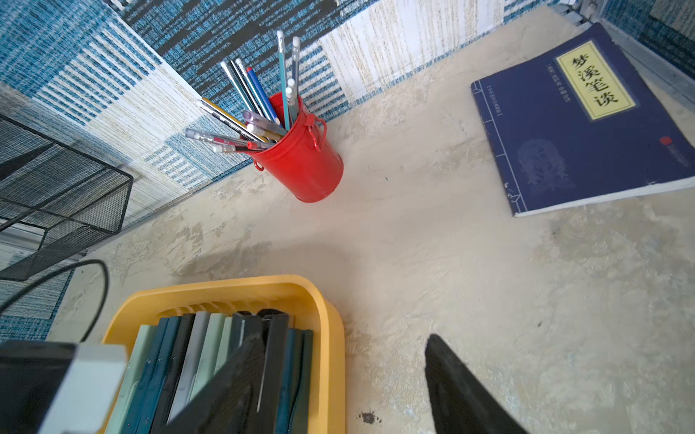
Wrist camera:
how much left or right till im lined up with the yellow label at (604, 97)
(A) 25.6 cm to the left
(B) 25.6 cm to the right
B
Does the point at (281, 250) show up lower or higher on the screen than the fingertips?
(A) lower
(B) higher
B
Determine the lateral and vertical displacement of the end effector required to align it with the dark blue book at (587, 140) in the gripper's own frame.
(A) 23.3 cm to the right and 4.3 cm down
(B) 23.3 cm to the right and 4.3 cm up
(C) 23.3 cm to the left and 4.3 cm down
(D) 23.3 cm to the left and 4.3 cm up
B
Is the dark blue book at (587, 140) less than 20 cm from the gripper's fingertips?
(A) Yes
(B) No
B
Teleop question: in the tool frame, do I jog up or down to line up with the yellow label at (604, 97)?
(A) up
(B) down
A
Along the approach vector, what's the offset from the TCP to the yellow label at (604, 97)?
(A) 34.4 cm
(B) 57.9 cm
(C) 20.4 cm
C
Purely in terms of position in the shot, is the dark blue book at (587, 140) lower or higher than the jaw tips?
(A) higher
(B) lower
A
